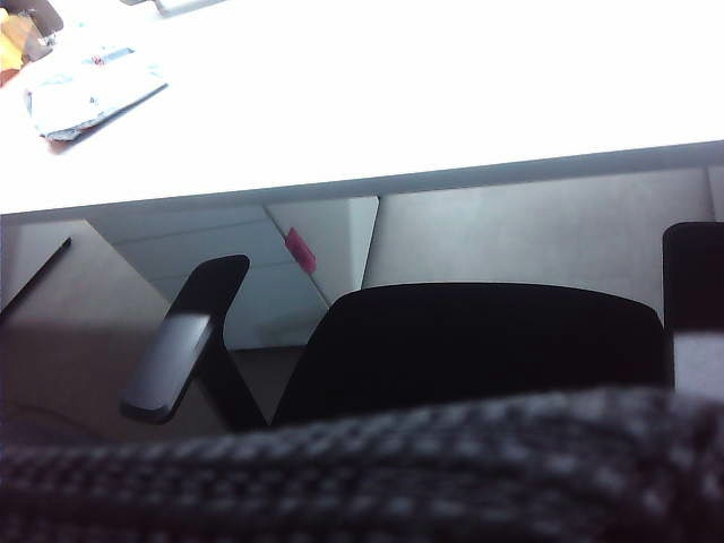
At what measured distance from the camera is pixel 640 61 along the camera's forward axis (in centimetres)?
44.7

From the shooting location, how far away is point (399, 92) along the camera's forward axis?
0.542 meters

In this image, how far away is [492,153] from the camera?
17.20 inches

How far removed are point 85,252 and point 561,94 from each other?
1.885 meters

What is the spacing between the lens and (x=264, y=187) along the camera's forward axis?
50.9 centimetres

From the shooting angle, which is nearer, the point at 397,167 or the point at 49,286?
the point at 397,167

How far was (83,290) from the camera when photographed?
1743mm

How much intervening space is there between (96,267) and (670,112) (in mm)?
1844

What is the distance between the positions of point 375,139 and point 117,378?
1226mm

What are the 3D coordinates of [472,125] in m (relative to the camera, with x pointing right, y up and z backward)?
(0.094, 0.131, -0.467)

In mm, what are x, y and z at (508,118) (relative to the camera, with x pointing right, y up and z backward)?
(124, 134, -456)

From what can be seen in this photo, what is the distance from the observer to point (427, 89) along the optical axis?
0.529 m

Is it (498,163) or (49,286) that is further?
(49,286)

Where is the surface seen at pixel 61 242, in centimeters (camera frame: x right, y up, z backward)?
(-117.0, 10.4, -197.2)

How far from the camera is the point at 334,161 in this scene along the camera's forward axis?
1.636 feet

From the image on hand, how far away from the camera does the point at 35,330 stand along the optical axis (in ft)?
5.491

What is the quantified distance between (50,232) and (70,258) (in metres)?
0.135

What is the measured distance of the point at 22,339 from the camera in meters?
1.665

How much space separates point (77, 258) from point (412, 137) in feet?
5.858

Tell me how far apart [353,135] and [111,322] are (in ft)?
4.419
